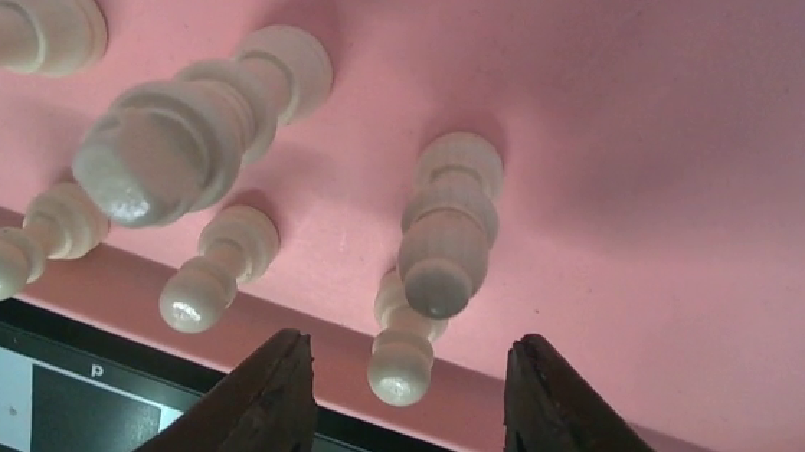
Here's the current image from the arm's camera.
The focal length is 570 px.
- For the gripper to line up with the small cream pawn at pixel (239, 243), what vertical move in the tool frame is needed (m)? Number only. Positive means down.
= -0.009
- To get my fingers lined up with the small cream pawn at pixel (239, 243), which way and how far do I move sideways (m)? Number only. Use signs: + is right.
= -0.035
- How far to go forward till I'm level with the small cream pawn at pixel (239, 243) (m)? Number only.
= 0.021
